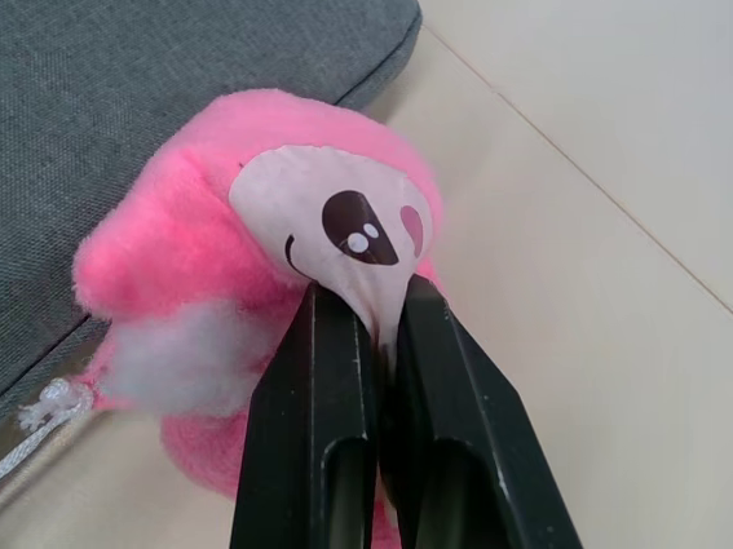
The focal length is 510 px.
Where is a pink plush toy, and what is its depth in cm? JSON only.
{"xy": [277, 193], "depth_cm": 8.5}
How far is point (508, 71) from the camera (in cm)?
21.2
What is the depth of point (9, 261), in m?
0.100
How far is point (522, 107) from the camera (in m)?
0.207
